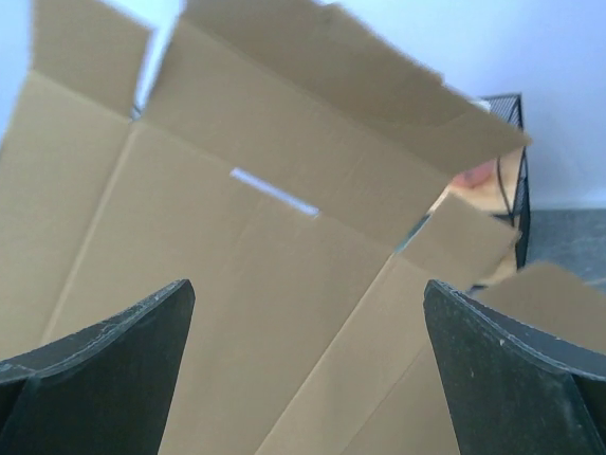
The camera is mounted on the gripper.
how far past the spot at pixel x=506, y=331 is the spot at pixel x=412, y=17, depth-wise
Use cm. 51.4
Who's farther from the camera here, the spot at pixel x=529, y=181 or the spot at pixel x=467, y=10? spot at pixel x=529, y=181
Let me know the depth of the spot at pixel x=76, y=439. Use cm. 7.8
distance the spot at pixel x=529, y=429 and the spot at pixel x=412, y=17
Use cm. 64.6
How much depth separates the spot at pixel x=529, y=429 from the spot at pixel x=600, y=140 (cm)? 54.6
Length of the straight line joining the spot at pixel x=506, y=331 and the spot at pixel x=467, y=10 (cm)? 60.8
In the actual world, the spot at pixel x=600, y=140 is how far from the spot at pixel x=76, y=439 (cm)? 76.2
